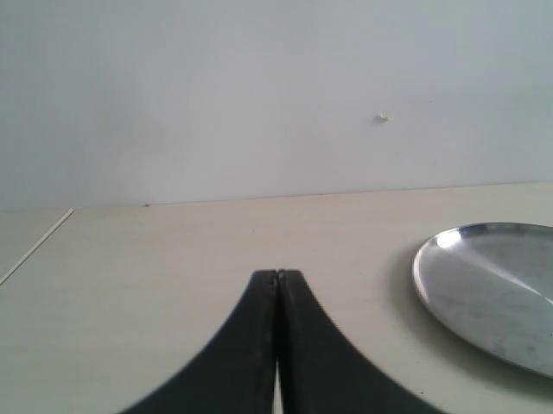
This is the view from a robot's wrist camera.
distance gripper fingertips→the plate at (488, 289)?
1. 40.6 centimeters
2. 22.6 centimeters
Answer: 1
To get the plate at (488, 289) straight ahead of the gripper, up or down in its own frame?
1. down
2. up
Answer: 1
